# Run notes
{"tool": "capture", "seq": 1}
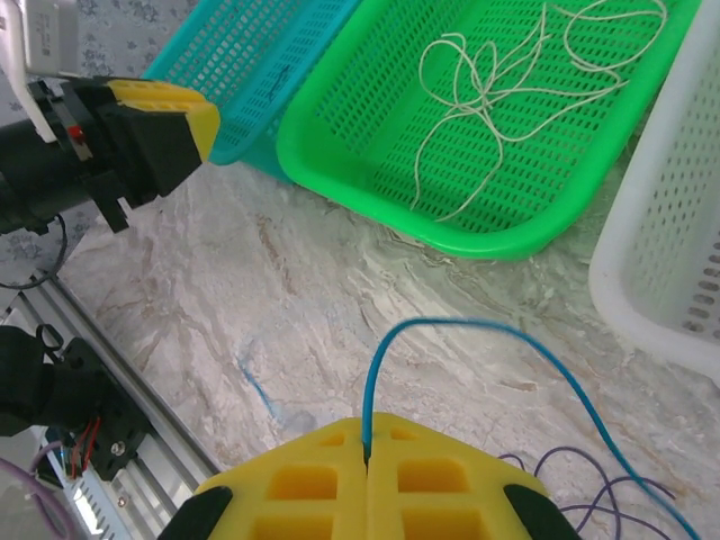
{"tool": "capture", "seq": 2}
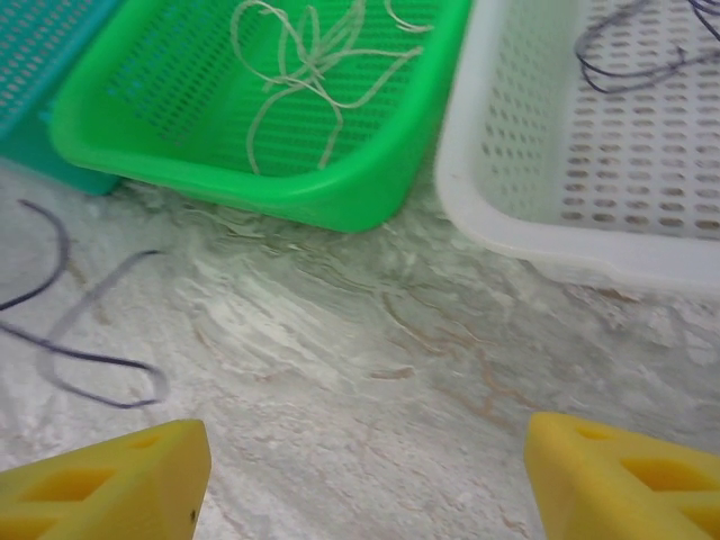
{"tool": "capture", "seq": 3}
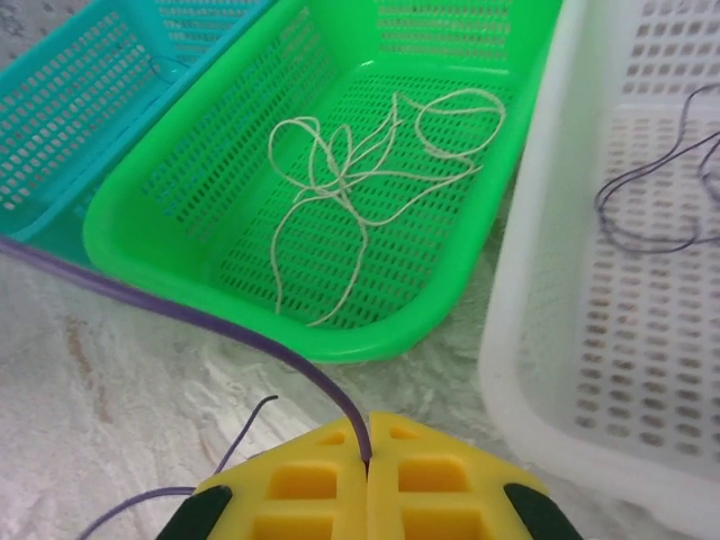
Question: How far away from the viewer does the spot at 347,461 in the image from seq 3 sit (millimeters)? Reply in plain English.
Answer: About 71 millimeters from the camera.

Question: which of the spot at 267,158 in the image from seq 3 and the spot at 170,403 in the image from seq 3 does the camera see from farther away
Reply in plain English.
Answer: The spot at 267,158 in the image from seq 3 is the farther one.

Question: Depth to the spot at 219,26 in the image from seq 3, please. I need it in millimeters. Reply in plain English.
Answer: Its depth is about 495 millimeters.

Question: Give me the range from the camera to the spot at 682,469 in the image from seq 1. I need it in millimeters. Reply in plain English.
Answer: It's roughly 251 millimeters from the lens.

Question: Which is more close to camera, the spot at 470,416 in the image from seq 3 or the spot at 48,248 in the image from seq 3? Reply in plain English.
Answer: Closer: the spot at 470,416 in the image from seq 3

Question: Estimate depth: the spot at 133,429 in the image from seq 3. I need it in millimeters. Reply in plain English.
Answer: Roughly 308 millimeters.

